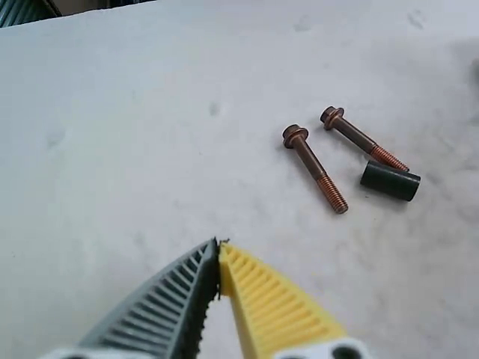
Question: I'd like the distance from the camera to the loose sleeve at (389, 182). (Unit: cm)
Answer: I'd estimate 21.8 cm.

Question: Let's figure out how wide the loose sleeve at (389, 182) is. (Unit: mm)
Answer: About 17 mm, judging by the image.

